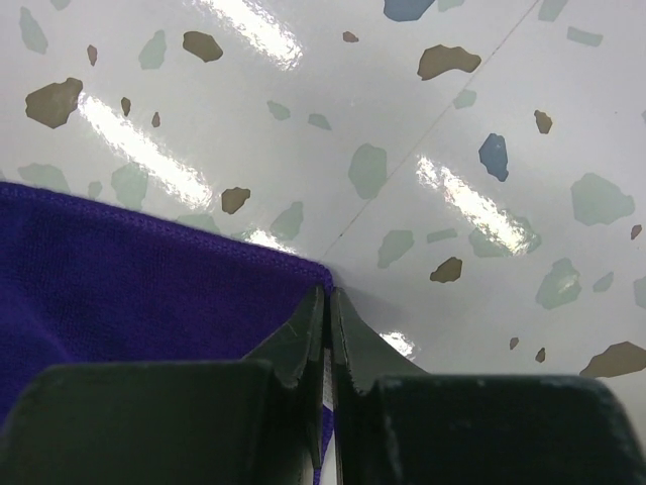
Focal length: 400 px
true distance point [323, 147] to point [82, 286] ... 11.3 cm.
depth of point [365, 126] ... 13.4 cm.
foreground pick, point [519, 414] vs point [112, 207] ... Point [519, 414].
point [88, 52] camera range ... 13.6 cm.
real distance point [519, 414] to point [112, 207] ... 15.7 cm.
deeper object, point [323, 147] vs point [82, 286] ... Point [82, 286].
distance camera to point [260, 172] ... 14.2 cm.
